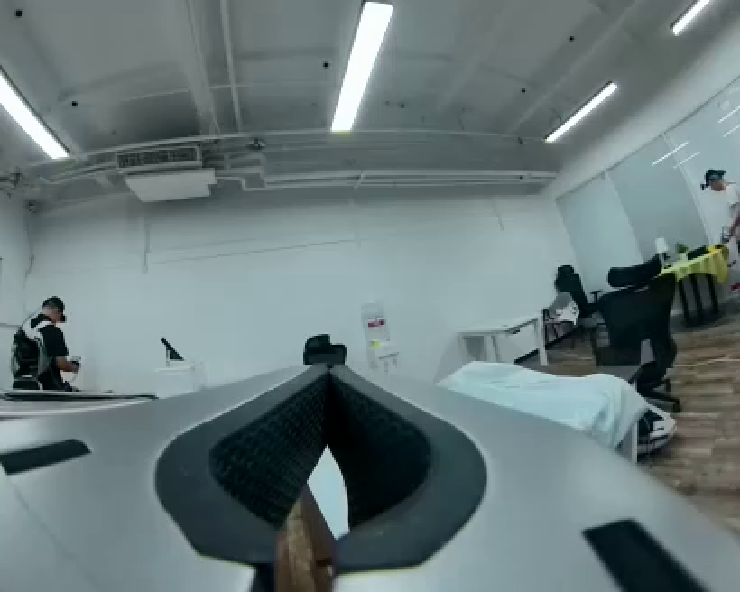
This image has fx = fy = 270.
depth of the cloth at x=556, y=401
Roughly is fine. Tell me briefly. Depth: 0.9 m.
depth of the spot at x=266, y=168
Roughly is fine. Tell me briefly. Depth: 2.7 m.
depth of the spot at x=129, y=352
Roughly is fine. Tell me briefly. Depth: 2.4 m.
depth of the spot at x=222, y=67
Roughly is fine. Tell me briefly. Depth: 1.7 m.
